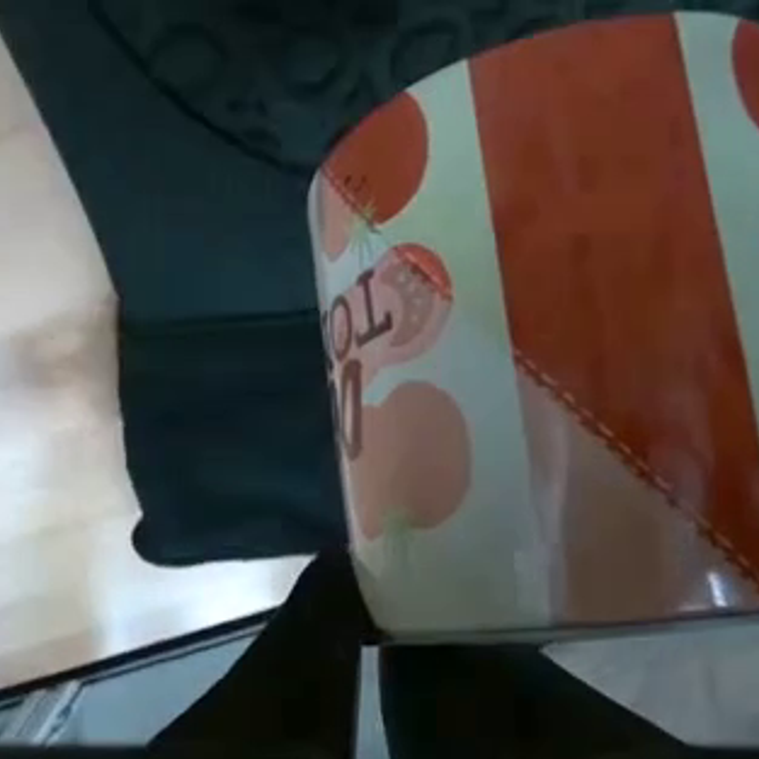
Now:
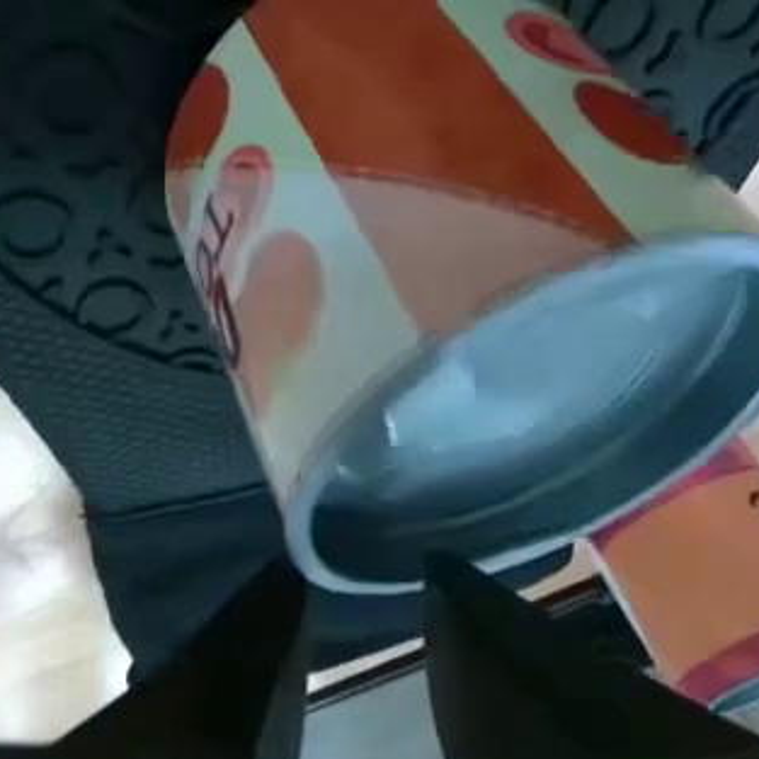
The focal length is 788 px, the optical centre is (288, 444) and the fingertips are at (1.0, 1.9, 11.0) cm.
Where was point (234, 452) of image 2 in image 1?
[281, 269]
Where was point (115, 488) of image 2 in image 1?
[155, 296]
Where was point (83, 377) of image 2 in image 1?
[146, 146]
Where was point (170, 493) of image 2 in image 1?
[210, 308]
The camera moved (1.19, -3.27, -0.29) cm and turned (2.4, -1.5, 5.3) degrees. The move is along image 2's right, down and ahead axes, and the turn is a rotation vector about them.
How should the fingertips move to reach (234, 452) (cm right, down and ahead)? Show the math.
Same point in image 1: (281, 269)
Lens distortion: small
Corrected for the turn = (281, 269) rotated by (-2.4, 1.5, -5.3) degrees = (287, 304)
Disparity in y = 304 - 452 = -148 px
Pixels from centre = 304 - 444 = -140 px
Depth = (focal length * move down - pixels from centre * move ahead) / disparity = (788 * (-3.27) - (-140) * (-0.29)) / (-148) = (-2576.76 - 40.6) / (-148) = -2617.36 / (-148) = 17.7 cm
Right of the camera = (x - centre x) * depth / focal length = (234 - 288) * 17.7 / 788 = -1.2 cm
Down from the camera = (y - centre y) * depth / focal length = (452 - 444) * 17.7 / 788 = 0.2 cm
Offset = (right, down, depth) - fingertips = (-1.2, 0.2, 17.7) - (1.0, 1.9, 11.0) = (-2.2, -1.7, 6.7) cm
If I closed now, would that point be between the fingertips? no
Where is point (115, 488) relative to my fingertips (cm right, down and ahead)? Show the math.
Same point in image 1: (155, 296)
Lens distortion: small
Corrected for the turn = (155, 296) rotated by (-2.4, 1.5, -5.3) degrees = (165, 342)
Disparity in y = 342 - 488 = -146 px
Pixels from centre = 342 - 444 = -102 px
Depth = (focal length * move down - pixels from centre * move ahead) / disparity = (788 * (-3.27) - (-102) * (-0.29)) / (-146) = (-2576.76 - 29.58) / (-146) = -2606.34 / (-146) = 17.9 cm
Right of the camera = (x - centre x) * depth / focal length = (115 - 288) * 17.9 / 788 = -3.9 cm
Down from the camera = (y - centre y) * depth / focal length = (488 - 444) * 17.9 / 788 = 1.0 cm
Offset = (right, down, depth) - fingertips = (-3.9, 1.0, 17.9) - (1.0, 1.9, 11.0) = (-4.9, -0.9, 6.9) cm
If I closed now, would that point be between the fingertips? no
